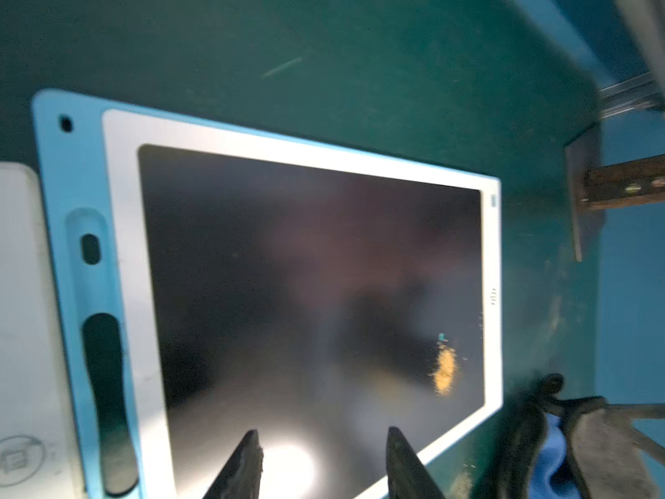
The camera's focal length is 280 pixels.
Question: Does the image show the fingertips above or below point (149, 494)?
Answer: The fingertips appear above point (149, 494) in the image.

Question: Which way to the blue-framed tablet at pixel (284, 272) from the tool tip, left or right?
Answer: Left, judging by the image.

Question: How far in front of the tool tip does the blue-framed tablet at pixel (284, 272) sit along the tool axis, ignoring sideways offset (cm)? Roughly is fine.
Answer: 5 cm ahead.

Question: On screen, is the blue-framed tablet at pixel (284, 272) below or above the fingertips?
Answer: The blue-framed tablet at pixel (284, 272) appears above the fingertips in the image.

